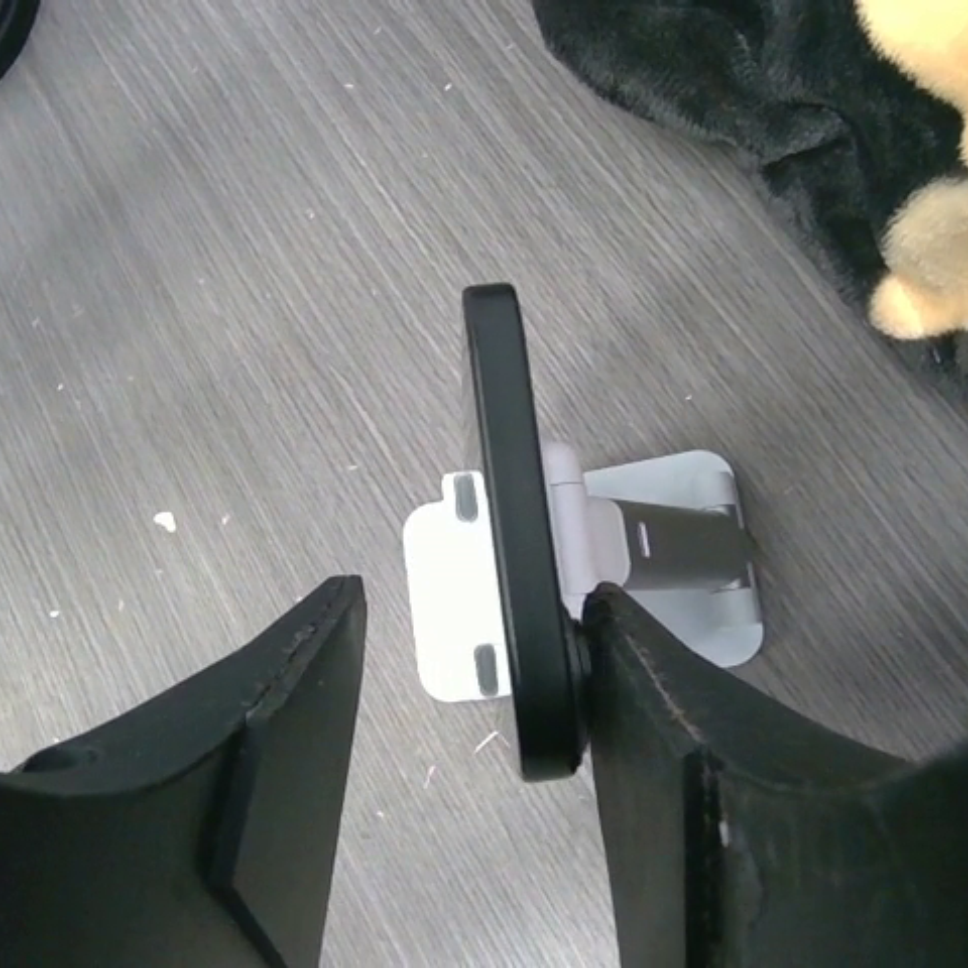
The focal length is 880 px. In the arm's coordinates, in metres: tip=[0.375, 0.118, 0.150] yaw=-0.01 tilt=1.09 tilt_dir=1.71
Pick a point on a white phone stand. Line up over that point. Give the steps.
White phone stand: at (646, 519)
Spot straight below the gripper: (592, 630)
Offset right in the picture ≈ 0.025 m
Offset up in the picture ≈ 0.023 m
Picture right, in the arm's axes = (cos(yaw), sin(yaw)) = (cos(-0.01), sin(-0.01)) = (1.000, -0.010)
Picture up, in the arm's axes = (-sin(yaw), cos(yaw)) = (0.010, 1.000)
Move = offset right × picture right + offset up × picture up = 0.025 × (1.000, -0.010) + 0.023 × (0.010, 1.000) = (0.025, 0.023) m
Goal = tip + move = (0.375, 0.118) + (0.025, 0.023) = (0.400, 0.141) m
Length of the move = √(0.025² + 0.023²) = 0.034 m
Lined up before moving (within 0.02 m)? 0.034 ≥ 0.02, so no
